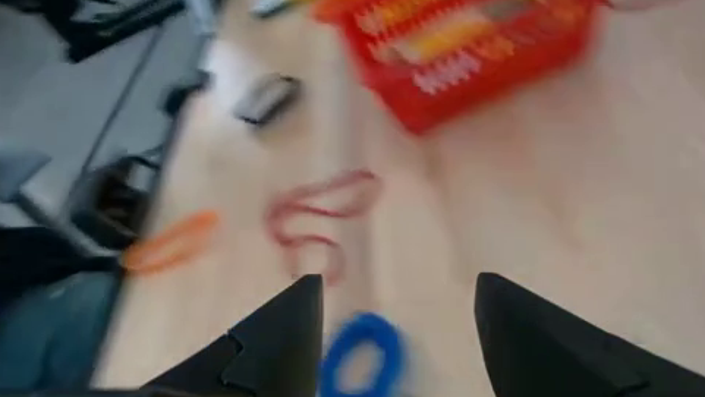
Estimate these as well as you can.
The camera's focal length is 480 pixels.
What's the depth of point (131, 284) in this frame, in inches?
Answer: 13.1
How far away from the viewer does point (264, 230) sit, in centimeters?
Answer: 31.4
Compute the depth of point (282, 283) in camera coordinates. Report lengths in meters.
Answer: 0.278
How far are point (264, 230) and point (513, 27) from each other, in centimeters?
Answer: 19.5
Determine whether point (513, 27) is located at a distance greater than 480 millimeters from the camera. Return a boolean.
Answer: false
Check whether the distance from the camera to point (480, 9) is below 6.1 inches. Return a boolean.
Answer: false
